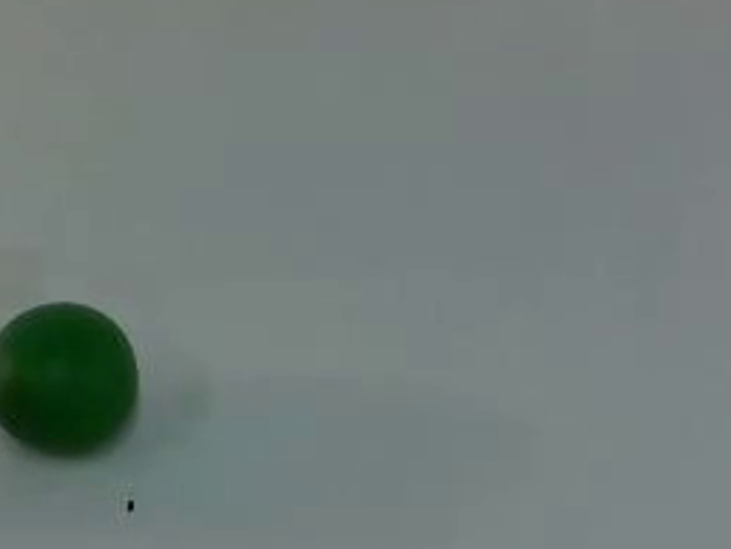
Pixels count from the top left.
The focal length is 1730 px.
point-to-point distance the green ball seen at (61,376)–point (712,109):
26.3 cm.
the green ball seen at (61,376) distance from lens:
47.5 cm.
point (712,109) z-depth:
62.2 cm.
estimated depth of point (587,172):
59.7 cm.
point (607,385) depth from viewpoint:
52.7 cm.
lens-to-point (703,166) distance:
60.0 cm.
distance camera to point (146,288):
54.9 cm.
